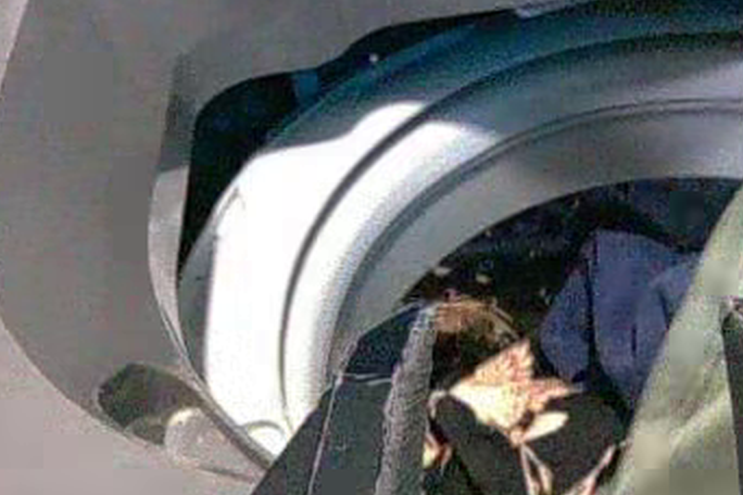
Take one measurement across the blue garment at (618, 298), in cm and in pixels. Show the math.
Real size: about 10.4 cm
Opposite edges: (580, 383), (646, 237)
Size in the image = sqrt((646 - 580)^2 + (383 - 237)^2) = 160 px
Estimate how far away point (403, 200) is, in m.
0.435
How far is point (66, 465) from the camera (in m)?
0.128
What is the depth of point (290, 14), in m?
0.348
